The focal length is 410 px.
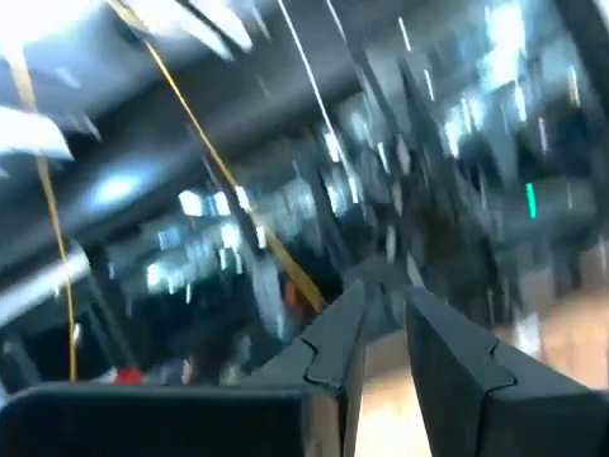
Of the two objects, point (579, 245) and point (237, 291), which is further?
point (237, 291)

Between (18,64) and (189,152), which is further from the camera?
(189,152)

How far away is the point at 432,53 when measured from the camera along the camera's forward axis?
3130 mm

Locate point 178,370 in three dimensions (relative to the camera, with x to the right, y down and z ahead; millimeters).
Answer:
(-728, 828, 2468)

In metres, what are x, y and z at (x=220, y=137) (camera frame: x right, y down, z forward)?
(-0.700, -0.767, 3.573)

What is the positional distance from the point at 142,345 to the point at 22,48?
2443mm

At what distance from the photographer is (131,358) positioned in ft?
12.525

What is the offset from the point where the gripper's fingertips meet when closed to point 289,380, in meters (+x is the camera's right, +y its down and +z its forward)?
(-0.023, 0.002, -0.048)

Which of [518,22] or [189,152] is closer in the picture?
[518,22]

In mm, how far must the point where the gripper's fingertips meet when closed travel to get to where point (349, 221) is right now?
3180

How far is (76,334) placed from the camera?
395.0cm

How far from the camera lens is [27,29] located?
282.1 centimetres

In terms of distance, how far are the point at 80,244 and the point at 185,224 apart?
1038 millimetres

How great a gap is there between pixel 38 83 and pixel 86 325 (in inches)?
82.18

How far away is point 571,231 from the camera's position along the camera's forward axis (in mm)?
2702

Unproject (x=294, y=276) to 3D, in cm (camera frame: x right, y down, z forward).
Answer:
(-6.7, 39.3, 341.0)

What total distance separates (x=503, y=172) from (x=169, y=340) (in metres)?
3.107

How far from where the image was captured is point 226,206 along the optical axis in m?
3.598

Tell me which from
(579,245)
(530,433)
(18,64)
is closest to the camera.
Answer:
(530,433)

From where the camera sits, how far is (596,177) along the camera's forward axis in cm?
264.8

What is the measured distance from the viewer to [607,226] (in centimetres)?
261.8

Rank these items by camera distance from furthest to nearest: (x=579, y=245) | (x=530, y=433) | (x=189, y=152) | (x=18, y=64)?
(x=189, y=152)
(x=18, y=64)
(x=579, y=245)
(x=530, y=433)

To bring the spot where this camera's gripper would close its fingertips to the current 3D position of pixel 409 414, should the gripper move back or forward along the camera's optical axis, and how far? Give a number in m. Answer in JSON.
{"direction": "forward", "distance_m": 0.512}

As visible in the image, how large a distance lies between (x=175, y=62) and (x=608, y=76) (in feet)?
10.520

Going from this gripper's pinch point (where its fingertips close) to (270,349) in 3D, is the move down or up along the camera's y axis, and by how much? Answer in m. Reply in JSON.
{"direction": "down", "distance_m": 0.638}

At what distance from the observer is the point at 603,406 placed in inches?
1.29

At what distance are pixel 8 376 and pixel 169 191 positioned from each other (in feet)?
7.907
